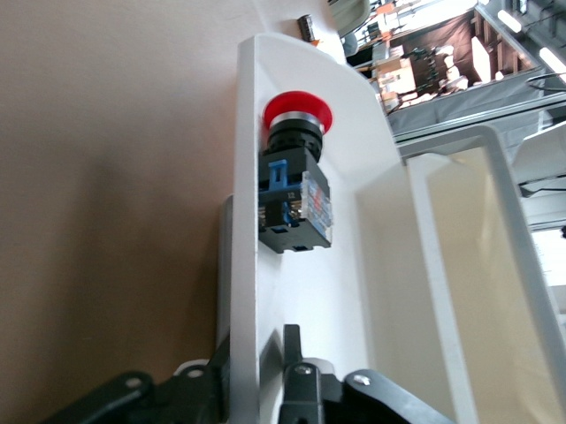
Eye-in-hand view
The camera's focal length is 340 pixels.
Query: If I'm looking through this camera, how far away is the surface at column 36, row 139? Give it in inches.
Result: 8.9 inches from the camera.
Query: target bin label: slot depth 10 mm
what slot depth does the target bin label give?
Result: the label gives a slot depth of 10 mm.
Query: please estimate depth for the point at pixel column 247, row 220
Give it in inches.
Result: Around 5.6 inches.
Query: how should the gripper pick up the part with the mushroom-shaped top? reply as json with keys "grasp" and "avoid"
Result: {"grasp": "hold the dark body by its sides", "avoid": "pressing down on the mushroom-shaped top"}
Query: Distance of the surface at column 384, row 382 from the lens? Give it in inches.
Result: 4.3 inches, roughly.
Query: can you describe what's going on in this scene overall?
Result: a gripper is reaching toward a white container, with one finger on each side of its wall. there's a part with a round top and a dark body inside, and a cluttered workspace shows in the background.
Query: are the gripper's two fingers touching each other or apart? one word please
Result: apart
